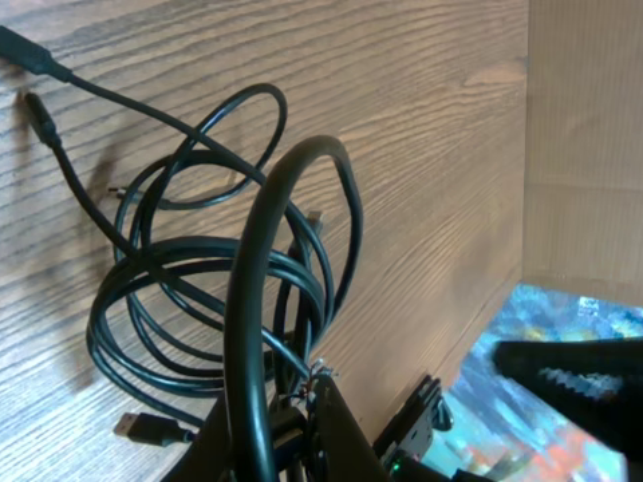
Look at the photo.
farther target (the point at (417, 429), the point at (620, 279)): The point at (620, 279)
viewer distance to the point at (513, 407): 105.0 cm
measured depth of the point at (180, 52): 25.7 cm
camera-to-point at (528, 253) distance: 88.8 cm
